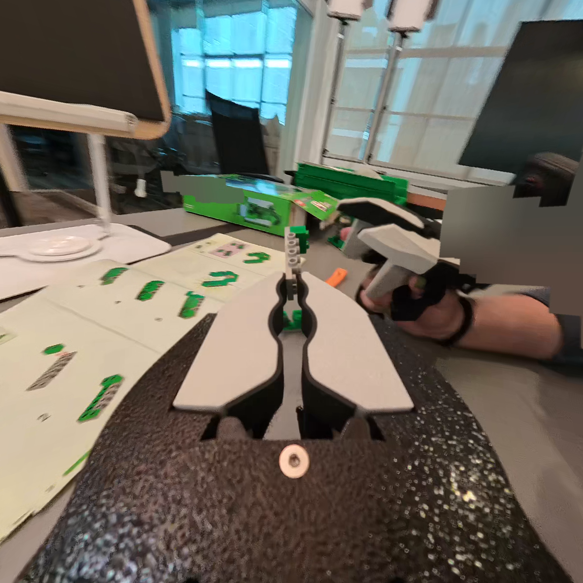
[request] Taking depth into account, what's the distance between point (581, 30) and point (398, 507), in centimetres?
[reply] 324.0
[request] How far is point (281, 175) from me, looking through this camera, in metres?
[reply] 4.318
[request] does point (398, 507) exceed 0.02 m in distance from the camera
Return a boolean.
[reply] true
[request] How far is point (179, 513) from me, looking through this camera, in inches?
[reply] 1.7
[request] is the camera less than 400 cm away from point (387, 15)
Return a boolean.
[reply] true
